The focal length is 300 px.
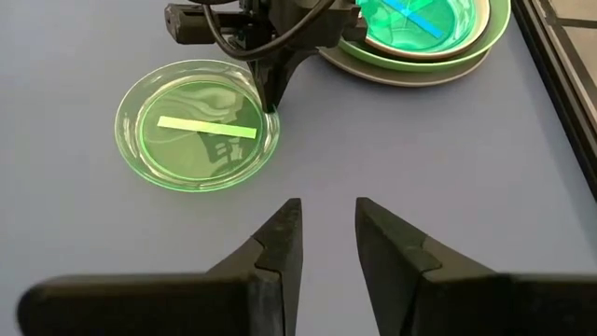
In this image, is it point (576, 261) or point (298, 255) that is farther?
point (576, 261)

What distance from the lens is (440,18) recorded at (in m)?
0.376

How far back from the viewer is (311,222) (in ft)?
0.907

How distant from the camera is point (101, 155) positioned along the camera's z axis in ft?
0.954

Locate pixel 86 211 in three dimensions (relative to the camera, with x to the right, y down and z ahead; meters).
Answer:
(-0.187, 0.038, 0.267)

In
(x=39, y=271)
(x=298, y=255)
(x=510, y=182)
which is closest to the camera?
(x=298, y=255)

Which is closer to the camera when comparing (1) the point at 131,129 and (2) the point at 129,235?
(2) the point at 129,235

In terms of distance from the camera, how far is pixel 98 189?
0.907 ft

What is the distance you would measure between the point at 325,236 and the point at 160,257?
14.1cm

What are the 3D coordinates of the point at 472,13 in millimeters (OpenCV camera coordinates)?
(216, -191, 372)

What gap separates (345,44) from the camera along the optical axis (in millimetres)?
341

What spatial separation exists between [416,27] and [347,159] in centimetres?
19.8

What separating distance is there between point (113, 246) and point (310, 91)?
24.4cm

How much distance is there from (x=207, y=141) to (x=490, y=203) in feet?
0.941

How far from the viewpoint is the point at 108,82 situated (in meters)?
0.329

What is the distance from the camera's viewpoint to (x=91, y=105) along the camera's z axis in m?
0.315

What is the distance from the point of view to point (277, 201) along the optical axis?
0.283m

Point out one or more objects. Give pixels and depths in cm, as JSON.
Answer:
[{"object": "pale strip", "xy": [206, 126], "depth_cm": 31.2}]
